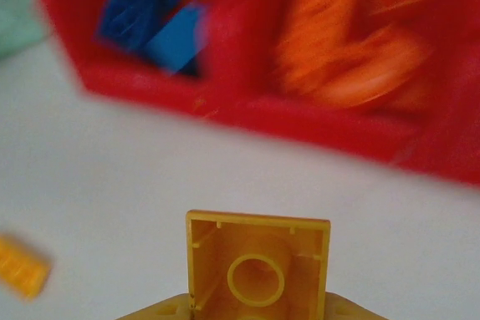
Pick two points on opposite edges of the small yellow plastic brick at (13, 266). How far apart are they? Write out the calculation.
True size ≈ 3.3 cm
Endpoints: (4, 282), (25, 248)
Size in the image = √((25 - 4)² + (282 - 248)²) = 40 px
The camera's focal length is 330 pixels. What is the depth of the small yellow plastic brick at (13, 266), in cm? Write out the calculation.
Depth = focal length · true size / size in the image = 330 · 3.3 / 40 = 27.2 cm
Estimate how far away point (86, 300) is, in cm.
27.1
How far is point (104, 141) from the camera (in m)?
0.270
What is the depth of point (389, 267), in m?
0.213
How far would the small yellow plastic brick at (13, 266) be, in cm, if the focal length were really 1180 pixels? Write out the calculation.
Depth = focal length · true size / size in the image = 1180 · 3.3 / 40 = 97.3 cm
